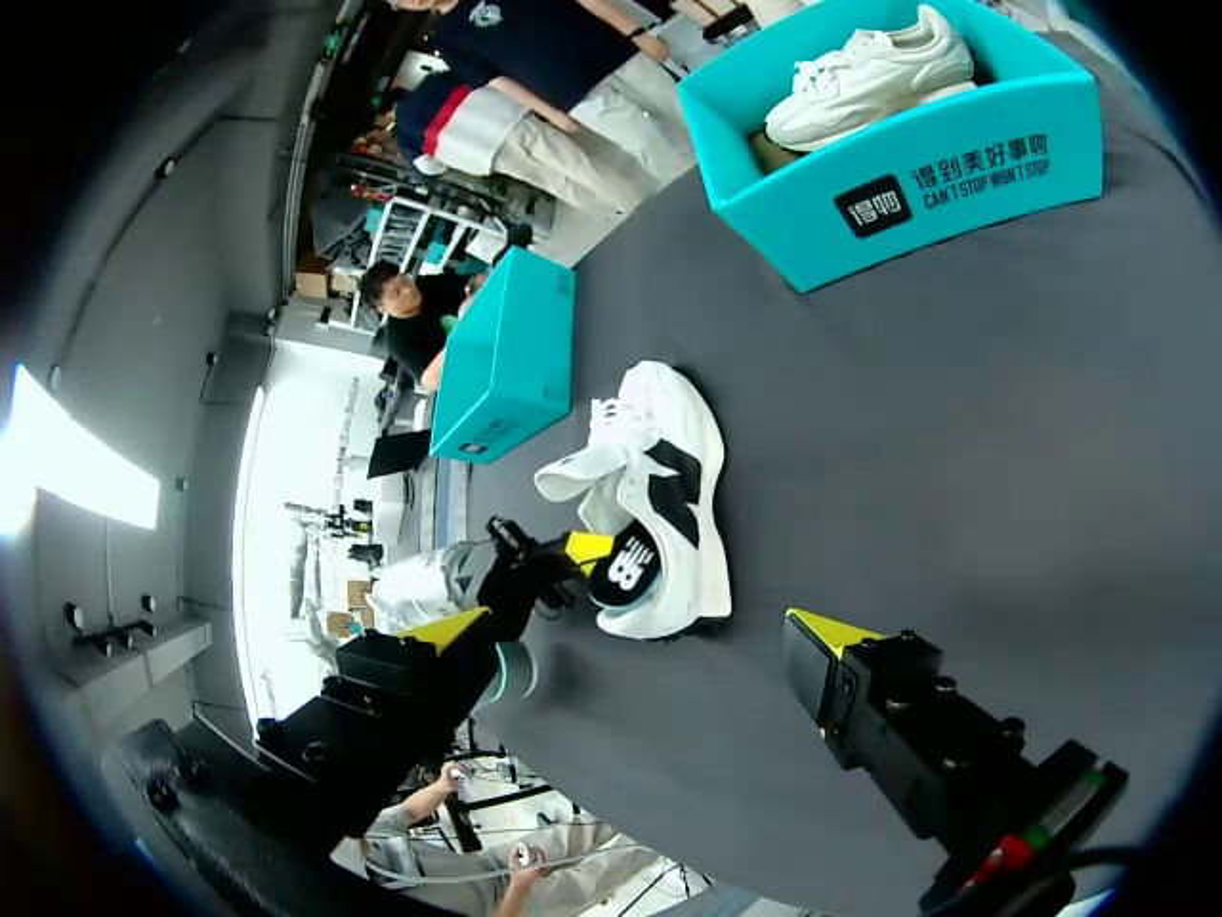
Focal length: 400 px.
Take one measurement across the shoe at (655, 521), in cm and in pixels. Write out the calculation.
Actual size: about 24.5 cm
Endpoints: (601, 400), (701, 621)
Size in the image = sqrt((701 - 601)^2 + (621 - 400)^2) = 243 px
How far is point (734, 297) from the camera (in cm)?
40.7
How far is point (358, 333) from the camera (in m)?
3.856
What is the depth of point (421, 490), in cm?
149.2
